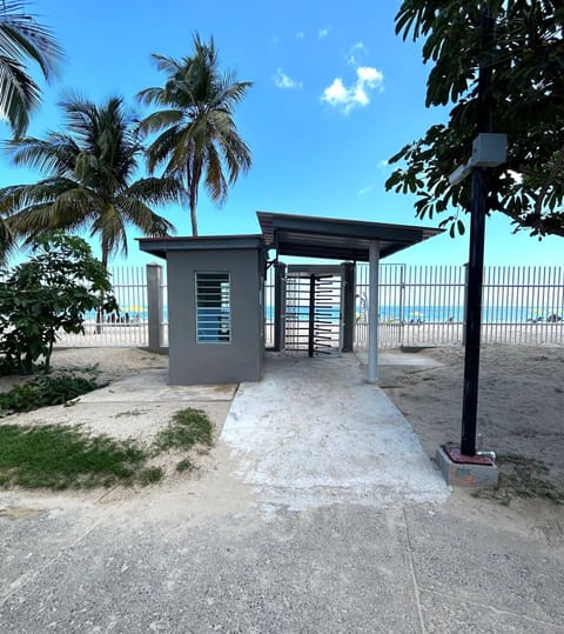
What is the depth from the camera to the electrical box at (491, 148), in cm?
267.6
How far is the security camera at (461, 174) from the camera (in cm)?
299.6
